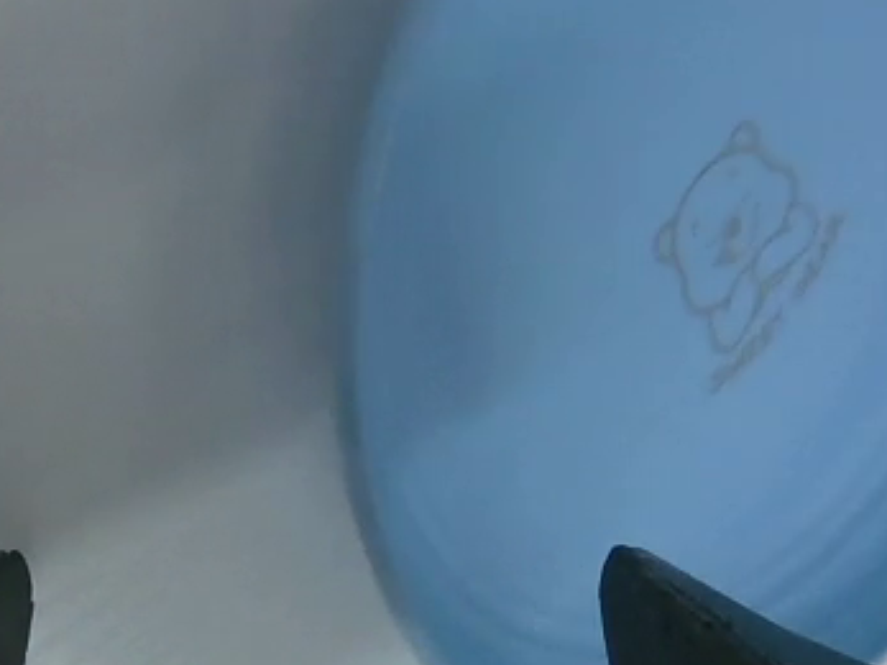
Should the TCP slide left or right to align with the blue plate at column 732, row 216? Use a full sentence. -> The lateral correction needed for the blue plate is to the right.
How far forward must the end effector still travel before its fingertips draw level with the blue plate? Use a full sentence. -> The fingertips would draw level with the blue plate after a forward move of 0.083 metres.
